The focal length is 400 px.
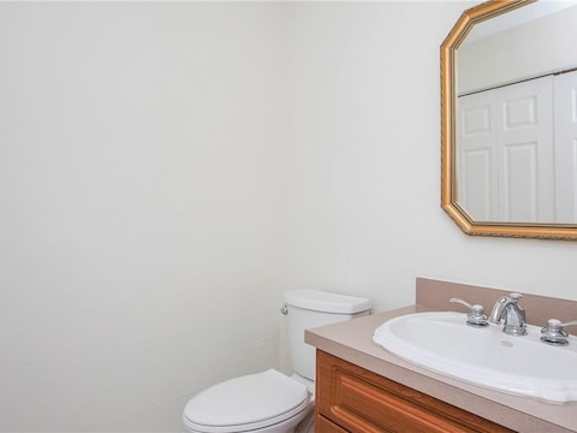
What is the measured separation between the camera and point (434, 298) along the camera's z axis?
148cm

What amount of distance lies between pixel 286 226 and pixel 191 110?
2.63 ft

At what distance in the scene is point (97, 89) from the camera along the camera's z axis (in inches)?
64.8

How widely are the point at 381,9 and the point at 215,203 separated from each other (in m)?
1.16

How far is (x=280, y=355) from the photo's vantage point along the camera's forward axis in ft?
7.31

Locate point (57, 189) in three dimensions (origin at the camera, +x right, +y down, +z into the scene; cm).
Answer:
(-92, -11, 157)

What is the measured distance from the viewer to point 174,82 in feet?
6.04

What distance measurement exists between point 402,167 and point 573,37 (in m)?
0.67

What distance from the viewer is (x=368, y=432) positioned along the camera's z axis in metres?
1.02

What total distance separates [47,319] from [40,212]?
0.42 meters

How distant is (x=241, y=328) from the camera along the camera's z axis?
6.78 feet

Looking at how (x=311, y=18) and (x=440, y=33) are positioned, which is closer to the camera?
(x=440, y=33)

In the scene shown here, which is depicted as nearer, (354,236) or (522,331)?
(522,331)

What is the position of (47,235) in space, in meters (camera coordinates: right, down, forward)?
(-0.95, 0.07, 1.55)

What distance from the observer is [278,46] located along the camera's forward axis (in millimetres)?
2216

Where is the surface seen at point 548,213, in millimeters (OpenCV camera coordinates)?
(795, -9, 1217)

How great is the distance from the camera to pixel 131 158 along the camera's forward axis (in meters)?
1.73

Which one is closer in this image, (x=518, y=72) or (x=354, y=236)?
(x=518, y=72)

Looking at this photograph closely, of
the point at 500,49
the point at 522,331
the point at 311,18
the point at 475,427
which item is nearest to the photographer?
the point at 475,427

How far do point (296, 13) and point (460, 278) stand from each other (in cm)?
163

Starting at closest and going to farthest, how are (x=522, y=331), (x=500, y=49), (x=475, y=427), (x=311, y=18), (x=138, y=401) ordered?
(x=475, y=427)
(x=522, y=331)
(x=500, y=49)
(x=138, y=401)
(x=311, y=18)

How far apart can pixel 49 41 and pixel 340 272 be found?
5.13ft

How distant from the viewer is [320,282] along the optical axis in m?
2.02
